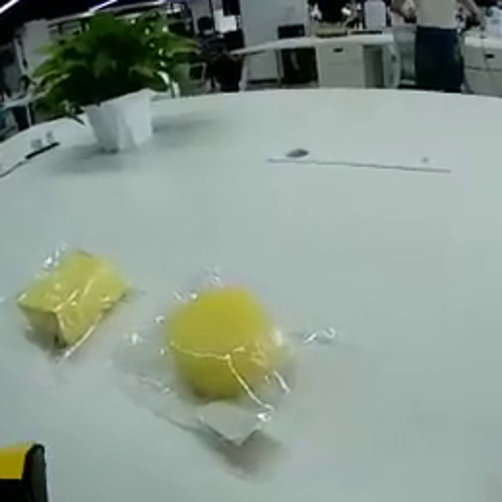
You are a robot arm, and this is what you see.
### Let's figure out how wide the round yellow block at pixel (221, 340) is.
0.078 meters

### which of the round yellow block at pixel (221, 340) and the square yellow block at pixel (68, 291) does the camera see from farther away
The square yellow block

